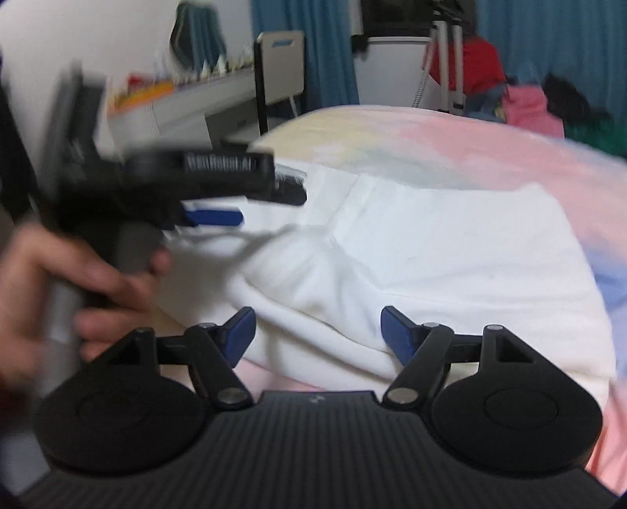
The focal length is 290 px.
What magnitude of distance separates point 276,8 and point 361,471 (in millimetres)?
2236

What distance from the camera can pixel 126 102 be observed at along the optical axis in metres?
0.920

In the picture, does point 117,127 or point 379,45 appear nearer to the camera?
point 117,127

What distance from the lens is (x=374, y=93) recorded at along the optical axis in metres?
1.675

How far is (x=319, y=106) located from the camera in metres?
1.806

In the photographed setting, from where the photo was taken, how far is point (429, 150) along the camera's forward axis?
475 millimetres

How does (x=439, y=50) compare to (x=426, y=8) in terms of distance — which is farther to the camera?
(x=426, y=8)

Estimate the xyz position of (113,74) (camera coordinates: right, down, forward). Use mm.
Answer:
(-1062, -889, 1012)

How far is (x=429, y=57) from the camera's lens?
100.9 cm

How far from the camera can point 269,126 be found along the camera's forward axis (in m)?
1.575

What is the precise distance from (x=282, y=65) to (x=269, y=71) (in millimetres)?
97

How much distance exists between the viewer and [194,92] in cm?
110.7

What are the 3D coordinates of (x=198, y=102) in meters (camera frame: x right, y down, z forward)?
(-0.560, -0.667, 1.144)

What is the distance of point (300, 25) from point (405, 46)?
0.719 meters

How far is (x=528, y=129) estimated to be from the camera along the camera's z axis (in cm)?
92.6

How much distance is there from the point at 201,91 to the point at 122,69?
53.2 cm

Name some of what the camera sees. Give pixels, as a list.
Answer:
- garment (451, 255)

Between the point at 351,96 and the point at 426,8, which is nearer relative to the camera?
the point at 426,8
